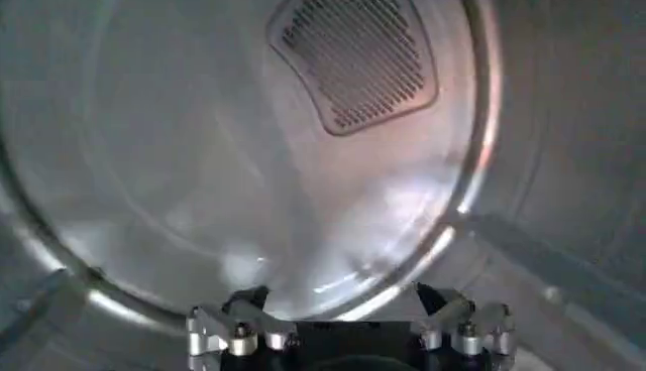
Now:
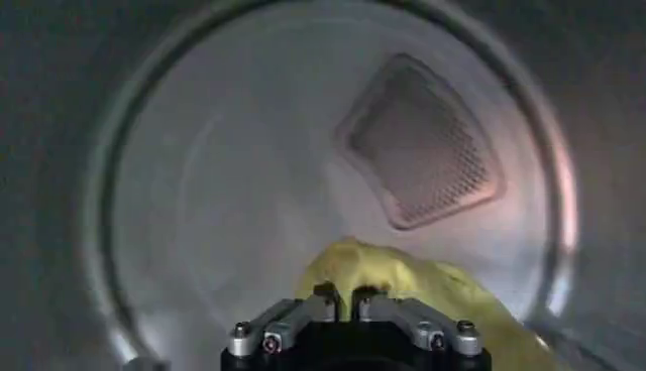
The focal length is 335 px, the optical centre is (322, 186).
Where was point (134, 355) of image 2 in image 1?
[59, 262]
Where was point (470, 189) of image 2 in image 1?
[407, 96]
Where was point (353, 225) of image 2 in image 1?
[287, 130]
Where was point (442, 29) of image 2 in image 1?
out of view
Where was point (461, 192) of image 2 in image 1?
[398, 99]
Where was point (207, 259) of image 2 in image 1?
[128, 166]
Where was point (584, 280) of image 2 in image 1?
[491, 183]
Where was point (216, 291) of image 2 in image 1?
[143, 199]
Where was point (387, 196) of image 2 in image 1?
[322, 99]
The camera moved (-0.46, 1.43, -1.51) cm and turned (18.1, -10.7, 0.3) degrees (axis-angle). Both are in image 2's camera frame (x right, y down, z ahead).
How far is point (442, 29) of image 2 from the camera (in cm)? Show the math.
Match in image 1: out of view, so can't triangulate
Depth ≈ 44.3 cm
